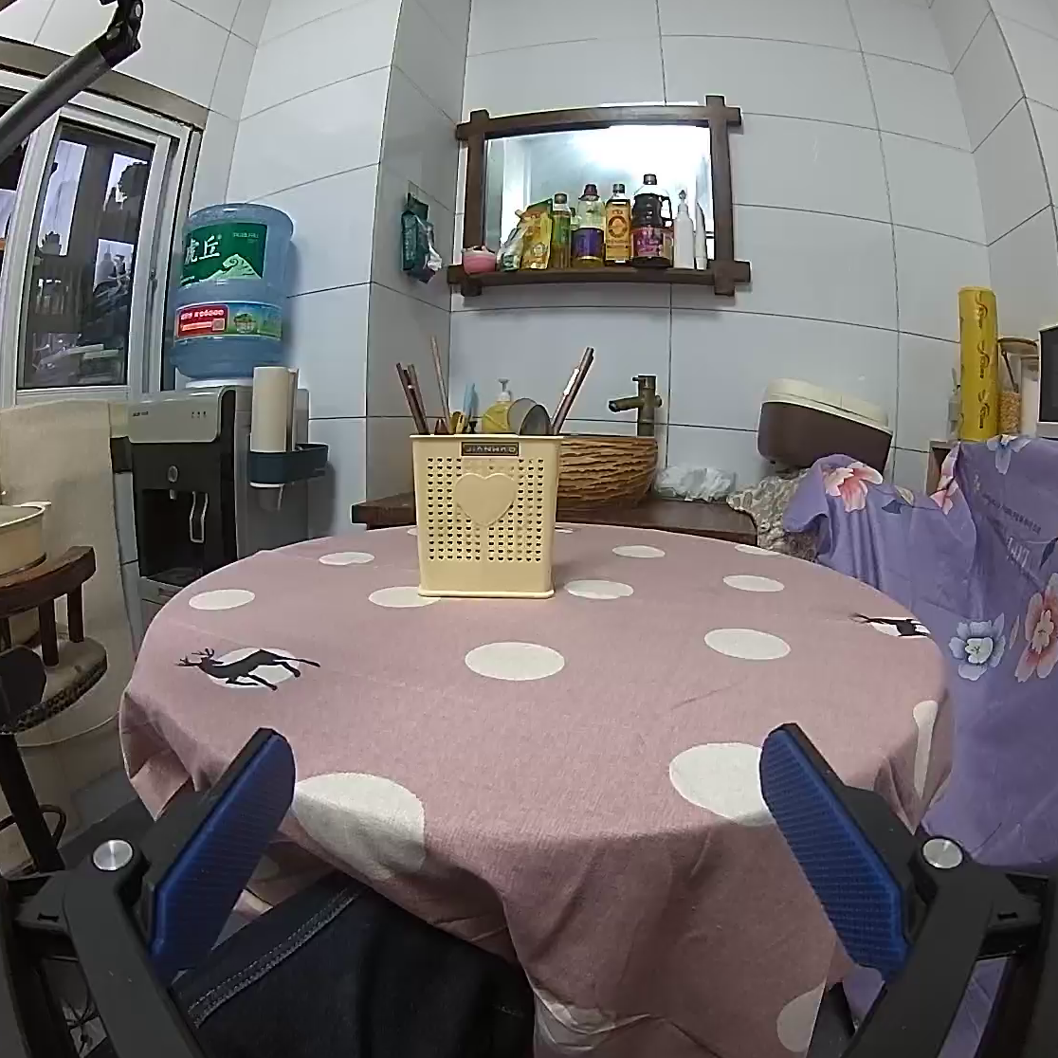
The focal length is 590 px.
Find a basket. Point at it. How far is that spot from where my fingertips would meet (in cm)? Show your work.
Where the fingertips would meet: pixel (531, 726), depth ≈ 12.9 cm
Basket: pixel (485, 532), depth ≈ 54.4 cm
Ahead = object depth - fingertip depth = 54.4 - 12.9 = 41.5 cm
Right of the fingertips ≈ -3.9 cm
Down from the fingertips ≈ -6.8 cm
Distance = √(ahead² + right² + down²) = √(41.5² + (-3.9)² + (-6.8)²) = 42.2 cm
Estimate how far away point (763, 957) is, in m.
0.229
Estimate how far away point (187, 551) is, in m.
1.102
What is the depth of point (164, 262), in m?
1.060
